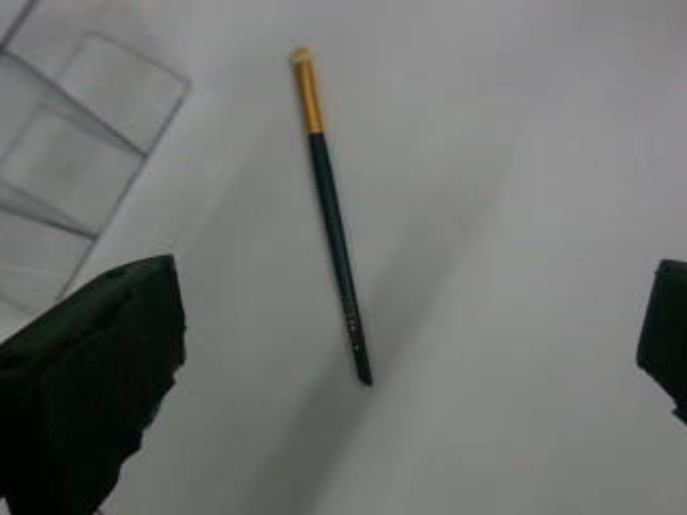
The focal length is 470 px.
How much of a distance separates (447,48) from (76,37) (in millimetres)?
172

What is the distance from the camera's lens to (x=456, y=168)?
0.206 meters

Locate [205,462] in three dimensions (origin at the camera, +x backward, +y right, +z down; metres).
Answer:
(-0.193, -0.056, 0.084)

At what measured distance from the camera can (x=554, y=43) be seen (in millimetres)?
212

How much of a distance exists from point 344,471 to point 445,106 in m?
0.164

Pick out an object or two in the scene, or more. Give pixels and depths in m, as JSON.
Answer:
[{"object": "brush", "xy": [333, 219], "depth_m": 0.203}]

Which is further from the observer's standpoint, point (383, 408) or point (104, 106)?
point (104, 106)

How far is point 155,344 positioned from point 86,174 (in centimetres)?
16.2

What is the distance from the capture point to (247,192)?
0.685 ft

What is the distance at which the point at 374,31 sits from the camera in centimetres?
21.7

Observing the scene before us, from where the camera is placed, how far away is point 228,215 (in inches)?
8.17

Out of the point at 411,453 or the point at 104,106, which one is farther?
the point at 104,106

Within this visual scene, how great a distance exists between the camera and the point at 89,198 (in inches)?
8.16

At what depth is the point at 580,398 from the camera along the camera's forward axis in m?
0.190

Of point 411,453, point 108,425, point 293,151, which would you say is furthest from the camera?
point 293,151

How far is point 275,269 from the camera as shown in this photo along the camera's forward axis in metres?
0.203

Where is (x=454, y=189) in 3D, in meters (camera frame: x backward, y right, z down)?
(-0.205, 0.049, -0.030)

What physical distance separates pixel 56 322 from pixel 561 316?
186 mm
